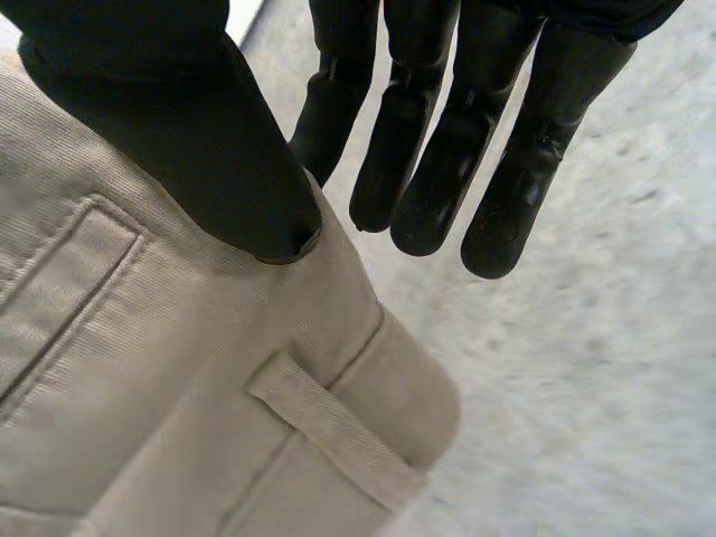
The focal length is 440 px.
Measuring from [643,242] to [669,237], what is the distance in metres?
0.02

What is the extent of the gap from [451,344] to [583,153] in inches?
10.82

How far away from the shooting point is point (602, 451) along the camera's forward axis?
43.6 centimetres

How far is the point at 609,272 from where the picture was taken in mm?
474

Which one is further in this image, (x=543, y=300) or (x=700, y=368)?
(x=543, y=300)

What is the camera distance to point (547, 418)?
467 mm

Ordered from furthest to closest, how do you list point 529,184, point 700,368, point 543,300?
point 543,300 → point 700,368 → point 529,184

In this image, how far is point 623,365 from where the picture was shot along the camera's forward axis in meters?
0.45

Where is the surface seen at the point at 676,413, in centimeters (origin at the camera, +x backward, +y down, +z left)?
(-41.7, 14.2, -30.8)

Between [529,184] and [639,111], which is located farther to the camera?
[639,111]

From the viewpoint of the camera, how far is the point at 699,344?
422 millimetres

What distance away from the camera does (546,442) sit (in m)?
0.46

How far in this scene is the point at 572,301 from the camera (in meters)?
0.48

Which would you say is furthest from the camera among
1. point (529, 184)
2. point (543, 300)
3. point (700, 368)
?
point (543, 300)

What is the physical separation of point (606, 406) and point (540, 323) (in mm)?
104

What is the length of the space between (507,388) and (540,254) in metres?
0.16

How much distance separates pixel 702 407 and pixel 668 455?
0.180 feet

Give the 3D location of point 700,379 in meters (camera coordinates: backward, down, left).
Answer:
(-0.414, 0.109, -0.329)

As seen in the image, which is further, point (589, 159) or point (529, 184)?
point (589, 159)

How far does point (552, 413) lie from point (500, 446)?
0.07 meters

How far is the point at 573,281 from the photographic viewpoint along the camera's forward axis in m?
0.49

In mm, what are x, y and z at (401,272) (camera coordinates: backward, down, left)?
(-592, 10, -63)

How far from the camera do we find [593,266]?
0.48 m
